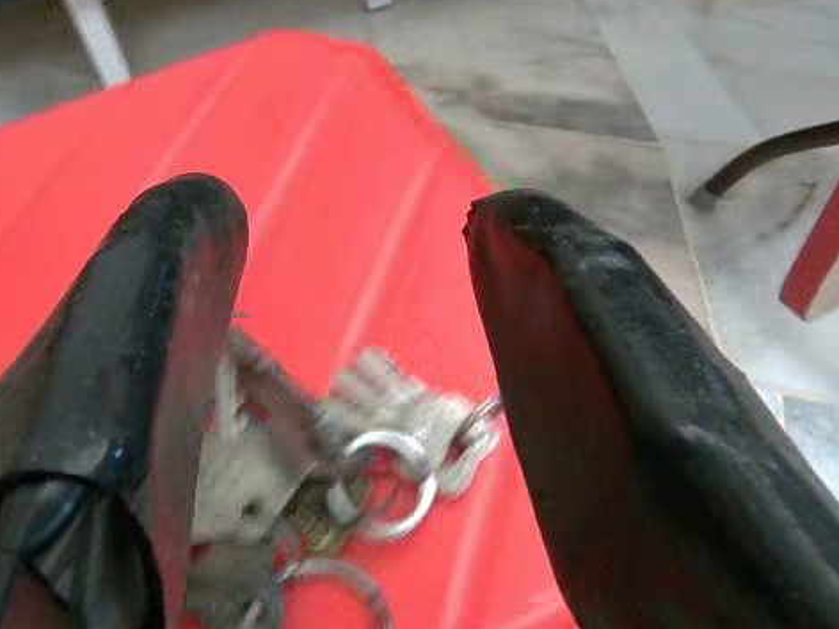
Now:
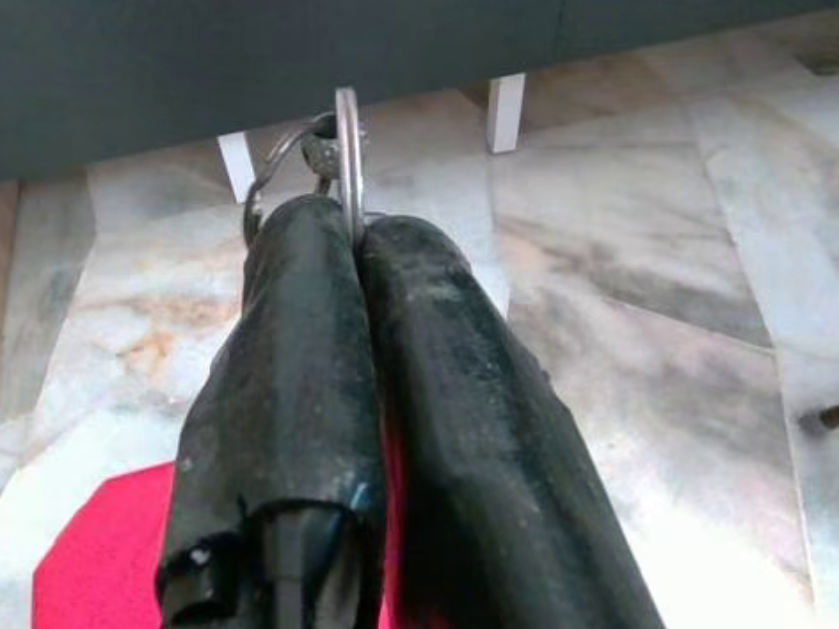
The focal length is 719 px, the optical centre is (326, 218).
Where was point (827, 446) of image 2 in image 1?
[716, 217]
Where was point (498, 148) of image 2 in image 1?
[373, 4]
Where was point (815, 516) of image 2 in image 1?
[712, 278]
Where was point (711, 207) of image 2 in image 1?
[588, 28]
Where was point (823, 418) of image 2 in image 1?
[709, 188]
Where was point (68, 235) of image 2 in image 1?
out of view
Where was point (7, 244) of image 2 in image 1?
out of view
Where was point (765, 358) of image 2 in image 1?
[652, 150]
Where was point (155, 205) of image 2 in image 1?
[20, 106]
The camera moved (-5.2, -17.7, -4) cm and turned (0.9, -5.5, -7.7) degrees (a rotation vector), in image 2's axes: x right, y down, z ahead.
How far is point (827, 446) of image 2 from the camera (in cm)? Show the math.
In image 1: (716, 217)
Lens distortion: small
Corrected for the turn = (716, 217) rotated by (-0.9, 5.5, 7.7) degrees = (806, 289)
Shift in y = 289 - 446 = -157 px
Pixels from centre = 289 - 218 = 71 px
Depth = (focal length * move down - pixels from centre * move ahead) / shift = (719 * (-17.7) - 71 * (-4)) / (-157) = (-12726.3 - (-284)) / (-157) = -12442.3 / (-157) = 79.3 cm
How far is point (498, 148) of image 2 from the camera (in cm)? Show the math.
In image 1: (373, 4)
Lens distortion: small
Corrected for the turn = (373, 4) rotated by (-0.9, 5.5, 7.7) degrees = (470, 26)
Shift in y = 26 - 148 = -122 px
Pixels from centre = 26 - 218 = -192 px
Depth = (focal length * move down - pixels from centre * move ahead) / shift = (719 * (-17.7) - (-192) * (-4)) / (-122) = (-12726.3 - 768) / (-122) = -13494.3 / (-122) = 110.6 cm
